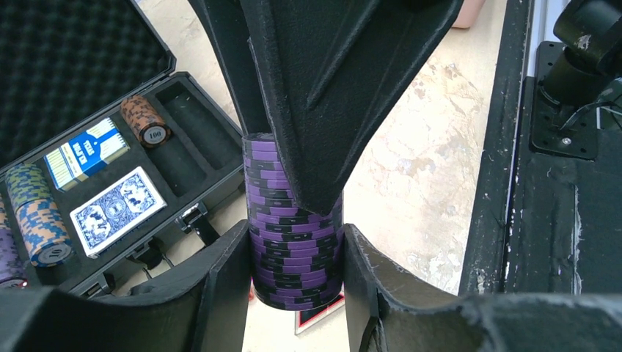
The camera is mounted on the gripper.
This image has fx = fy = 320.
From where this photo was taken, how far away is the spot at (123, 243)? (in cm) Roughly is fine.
33
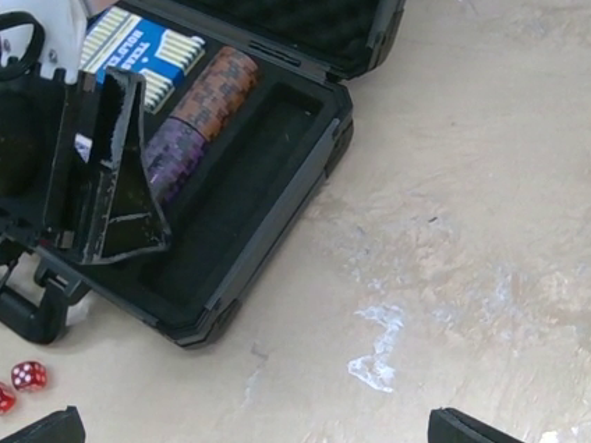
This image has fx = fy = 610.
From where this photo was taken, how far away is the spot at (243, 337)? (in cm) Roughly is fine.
42
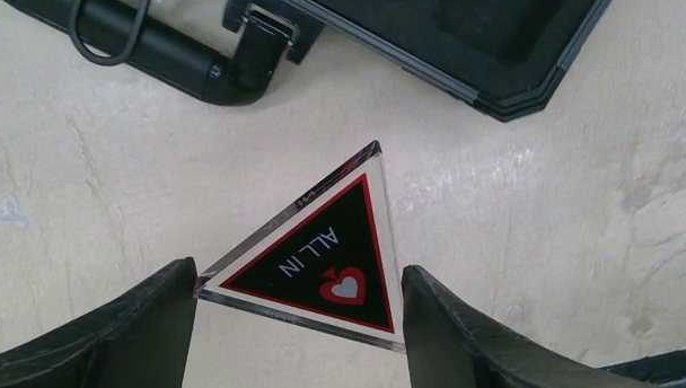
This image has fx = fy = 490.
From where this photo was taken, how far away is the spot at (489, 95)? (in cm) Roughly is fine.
19
